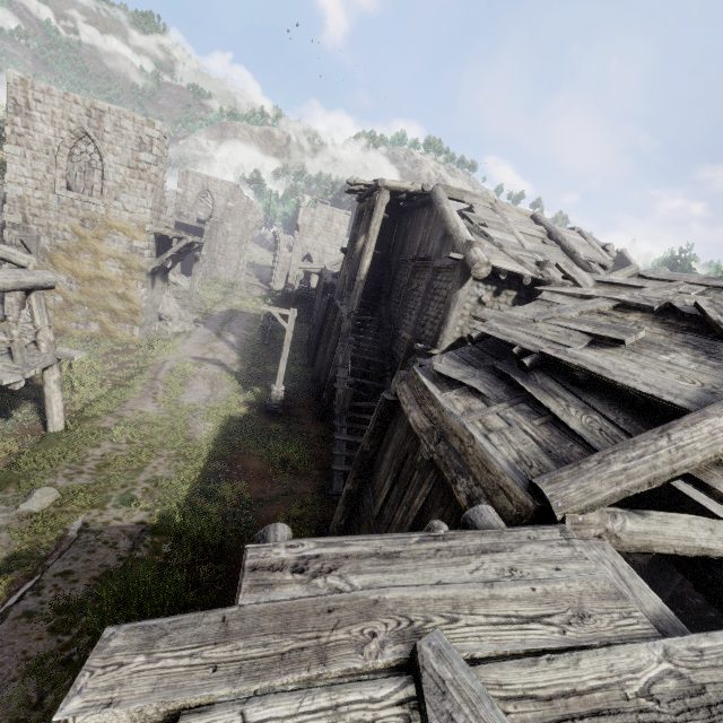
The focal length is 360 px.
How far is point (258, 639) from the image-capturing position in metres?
2.07

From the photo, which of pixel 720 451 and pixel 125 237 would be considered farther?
pixel 125 237

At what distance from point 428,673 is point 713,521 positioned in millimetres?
3885

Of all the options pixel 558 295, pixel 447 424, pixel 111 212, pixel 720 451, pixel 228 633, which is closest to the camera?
pixel 228 633

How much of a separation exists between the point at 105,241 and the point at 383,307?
14.6 metres

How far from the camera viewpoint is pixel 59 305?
739 inches

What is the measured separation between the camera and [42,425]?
39.4 feet

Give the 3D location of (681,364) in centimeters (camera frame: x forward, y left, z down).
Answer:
(447, -396, 3)

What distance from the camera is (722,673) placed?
6.41ft

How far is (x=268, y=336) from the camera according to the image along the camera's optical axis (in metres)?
26.2

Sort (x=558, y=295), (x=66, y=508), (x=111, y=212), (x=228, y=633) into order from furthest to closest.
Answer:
(x=111, y=212) → (x=66, y=508) → (x=558, y=295) → (x=228, y=633)

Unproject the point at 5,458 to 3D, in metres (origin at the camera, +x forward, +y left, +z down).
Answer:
(10.09, 9.94, 2.69)

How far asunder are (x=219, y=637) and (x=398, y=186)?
15447mm

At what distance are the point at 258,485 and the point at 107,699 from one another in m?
10.1

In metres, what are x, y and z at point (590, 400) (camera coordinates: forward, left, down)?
(4.71, -2.98, 0.51)

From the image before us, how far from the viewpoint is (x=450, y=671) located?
188 centimetres

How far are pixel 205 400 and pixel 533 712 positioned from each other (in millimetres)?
15898

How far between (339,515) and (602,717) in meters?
7.72

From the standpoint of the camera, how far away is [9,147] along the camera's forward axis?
1650 centimetres

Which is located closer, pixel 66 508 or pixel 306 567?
pixel 306 567

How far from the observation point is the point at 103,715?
68.2 inches

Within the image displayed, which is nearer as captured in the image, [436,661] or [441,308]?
[436,661]

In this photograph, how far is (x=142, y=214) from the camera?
18.6 metres
